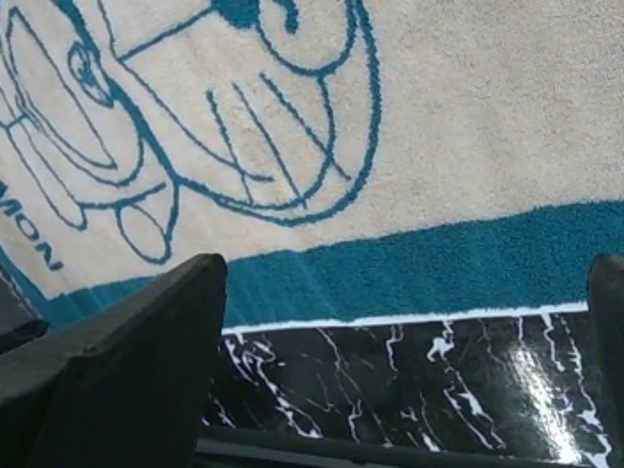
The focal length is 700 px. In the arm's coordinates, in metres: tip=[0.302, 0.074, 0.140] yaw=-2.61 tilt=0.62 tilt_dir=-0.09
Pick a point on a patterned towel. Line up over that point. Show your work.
Patterned towel: at (412, 29)
Going straight down, the gripper lands at: (590, 72)
Error right in the image: about -0.072 m
Error up in the image: about 0.005 m
Image right, in the arm's axes = (cos(yaw), sin(yaw)) = (cos(-2.61), sin(-2.61)) = (-0.862, -0.507)
Image up, in the arm's axes = (-sin(yaw), cos(yaw)) = (0.507, -0.862)
Move = error right * image right + error up * image up = -0.072 * (-0.862, -0.507) + 0.005 * (0.507, -0.862) = (0.065, 0.032) m
Goal = tip + move = (0.302, 0.074) + (0.065, 0.032) = (0.367, 0.106) m
Distance to move = sqrt(0.065^2 + 0.032^2) = 0.072 m
Lined up before the move (within 0.02 m)? 0.072 >= 0.02, so no
